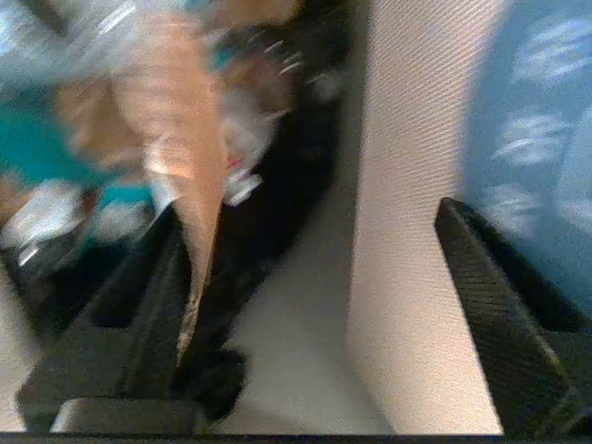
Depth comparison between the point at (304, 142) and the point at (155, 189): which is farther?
The point at (304, 142) is farther.

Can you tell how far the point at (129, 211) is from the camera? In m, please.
It's about 0.274 m away.

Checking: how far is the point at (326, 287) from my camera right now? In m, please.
It's 0.312 m away.

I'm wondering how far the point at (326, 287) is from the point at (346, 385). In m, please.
Approximately 0.077 m.

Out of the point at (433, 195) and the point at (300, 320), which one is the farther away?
The point at (300, 320), it's more distant.

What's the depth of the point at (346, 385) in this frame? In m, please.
The camera is 0.260 m from the point at (346, 385).

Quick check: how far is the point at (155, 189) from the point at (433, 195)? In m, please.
My estimate is 0.200 m.

